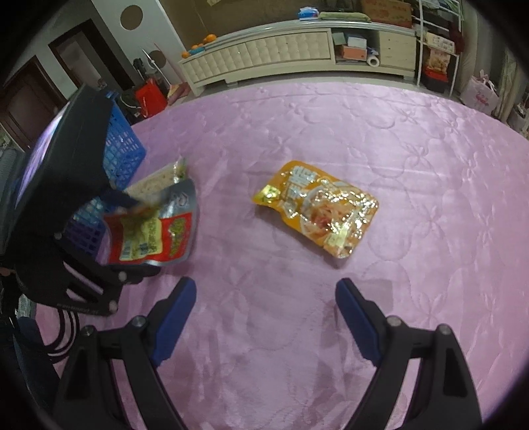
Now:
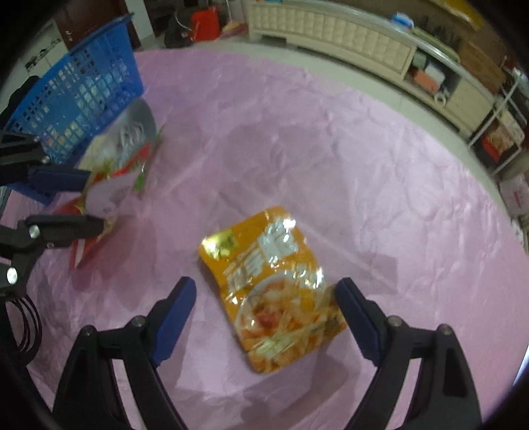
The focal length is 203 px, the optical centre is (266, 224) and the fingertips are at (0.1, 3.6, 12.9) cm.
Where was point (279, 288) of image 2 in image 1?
[318, 197]
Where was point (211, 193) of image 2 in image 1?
[242, 176]
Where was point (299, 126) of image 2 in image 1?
[277, 119]
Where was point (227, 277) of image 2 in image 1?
[282, 206]
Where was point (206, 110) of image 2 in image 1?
[208, 138]
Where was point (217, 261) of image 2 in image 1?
[270, 202]
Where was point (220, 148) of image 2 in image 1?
[233, 151]
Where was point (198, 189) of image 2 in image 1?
[232, 178]
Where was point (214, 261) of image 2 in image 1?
[268, 203]
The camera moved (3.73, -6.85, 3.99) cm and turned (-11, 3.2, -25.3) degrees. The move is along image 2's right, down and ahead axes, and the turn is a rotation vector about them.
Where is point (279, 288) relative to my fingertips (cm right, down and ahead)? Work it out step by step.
Match in image 1: (318, 197)
Lens distortion: small
Corrected for the turn = (318, 197) rotated by (11, -3.2, 25.3) degrees = (323, 181)
Disparity in y = 181 - 288 = -107 px
Pixels from centre = 181 - 224 = -43 px
Depth = (focal length × move down - pixels from centre × move ahead) / disparity = (203 × (-6.85) - (-43) × 3.99) / (-107) = (-1390.55 - (-171.57)) / (-107) = -1218.98 / (-107) = 11.4 cm
Right of the camera = (x - centre x) × depth / focal length = (279 - 266) × 11.4 / 203 = 0.7 cm
Down from the camera = (y - centre y) × depth / focal length = (288 - 224) × 11.4 / 203 = 3.6 cm
From the fingertips = (right, down, depth) - fingertips = (0.7, 3.6, 11.4) - (0.1, 3.6, 12.9) = (0.6, 0.0, -1.5) cm
Between the fingers? yes
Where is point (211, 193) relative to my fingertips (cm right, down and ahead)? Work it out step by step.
Match in image 1: (242, 176)
Lens distortion: small
Corrected for the turn = (242, 176) rotated by (11, -3.2, 25.3) degrees = (262, 124)
Disparity in y = 124 - 193 = -69 px
Pixels from centre = 124 - 224 = -100 px
Depth = (focal length × move down - pixels from centre × move ahead) / disparity = (203 × (-6.85) - (-100) × 3.99) / (-69) = (-1390.55 - (-399)) / (-69) = -991.55 / (-69) = 14.4 cm
Right of the camera = (x - centre x) × depth / focal length = (211 - 266) × 14.4 / 203 = -3.9 cm
Down from the camera = (y - centre y) × depth / focal length = (193 - 224) × 14.4 / 203 = -2.2 cm
From the fingertips = (right, down, depth) - fingertips = (-3.9, -2.2, 14.4) - (0.1, 3.6, 12.9) = (-4.0, -5.8, 1.5) cm
Between the fingers? no
